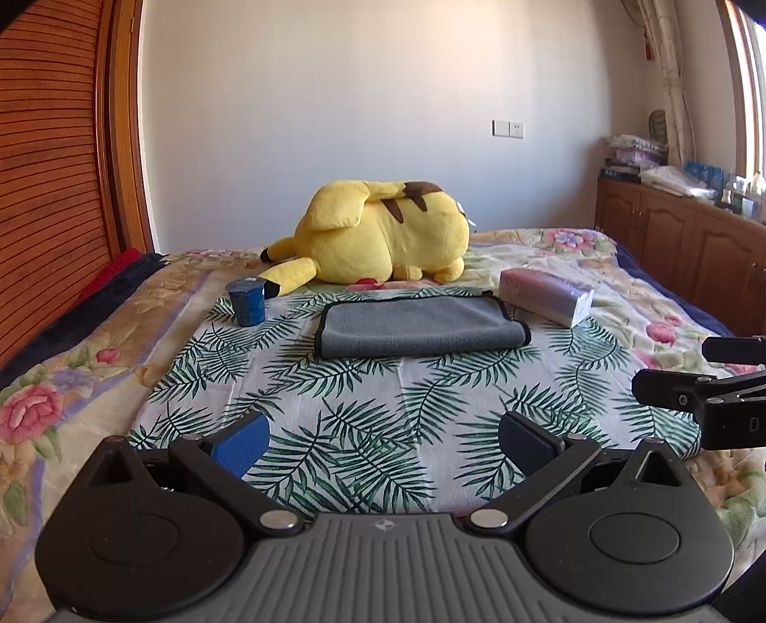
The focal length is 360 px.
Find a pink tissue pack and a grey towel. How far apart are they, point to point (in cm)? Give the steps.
Pink tissue pack: pixel (546, 295), depth ≈ 53.3 cm
Grey towel: pixel (437, 325), depth ≈ 50.5 cm
Gap across the image ≈ 19.2 cm
Depth gap = 53.3 − 50.5 = 2.8 cm
Total distance = √(gap across the image² + depth gap²) = √(19.2² + 2.8²) = 19.4 cm
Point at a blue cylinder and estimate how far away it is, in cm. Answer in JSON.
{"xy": [245, 293], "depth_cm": 50.8}
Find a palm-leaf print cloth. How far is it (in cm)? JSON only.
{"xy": [389, 433], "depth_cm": 33.2}
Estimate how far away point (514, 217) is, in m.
1.710
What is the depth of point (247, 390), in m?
0.393
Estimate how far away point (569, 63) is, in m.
1.297
